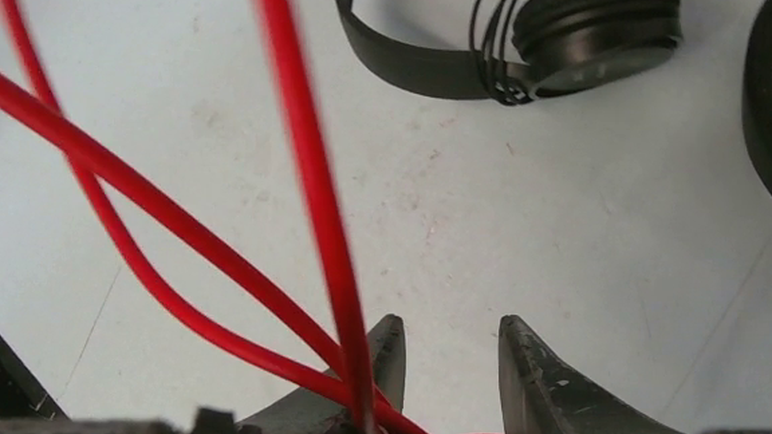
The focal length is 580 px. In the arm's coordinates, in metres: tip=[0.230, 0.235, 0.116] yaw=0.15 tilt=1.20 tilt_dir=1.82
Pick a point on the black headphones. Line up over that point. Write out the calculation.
Black headphones: pixel (595, 31)
Where the gripper would land: (513, 373)
Gap right in the picture ≈ 0.045 m
Gap up in the picture ≈ 0.121 m
Picture right, in the arm's axes = (cos(yaw), sin(yaw)) = (cos(0.15), sin(0.15)) = (0.989, 0.149)
Picture up, in the arm's axes = (-sin(yaw), cos(yaw)) = (-0.149, 0.989)
Move = gap right · picture right + gap up · picture up = 0.045 · (0.989, 0.149) + 0.121 · (-0.149, 0.989) = (0.026, 0.126) m
New position = tip + move = (0.230, 0.235) + (0.026, 0.126) = (0.256, 0.361) m
Length of the move = √(0.026² + 0.126²) = 0.129 m
Lined up before the move (within 0.02 m)? 0.129 ≥ 0.02, so no
